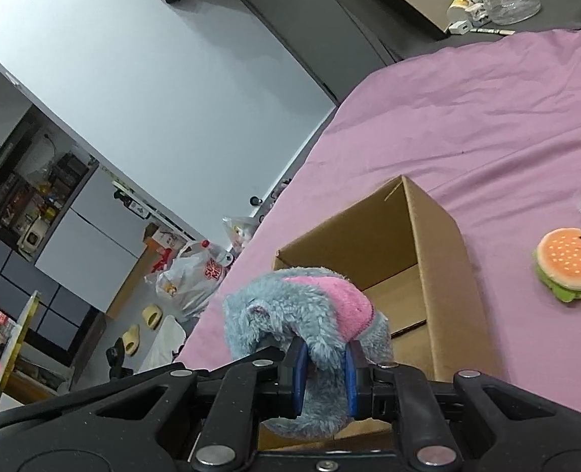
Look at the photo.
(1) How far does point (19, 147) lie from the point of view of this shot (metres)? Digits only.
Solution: 2.293
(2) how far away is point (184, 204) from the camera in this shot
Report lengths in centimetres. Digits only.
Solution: 150.4
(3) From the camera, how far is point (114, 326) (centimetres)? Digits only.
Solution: 241.9
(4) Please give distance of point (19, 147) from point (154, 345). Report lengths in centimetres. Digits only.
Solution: 195.8
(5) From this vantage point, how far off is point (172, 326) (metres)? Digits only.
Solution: 1.707
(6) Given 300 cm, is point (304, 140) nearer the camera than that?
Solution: Yes.
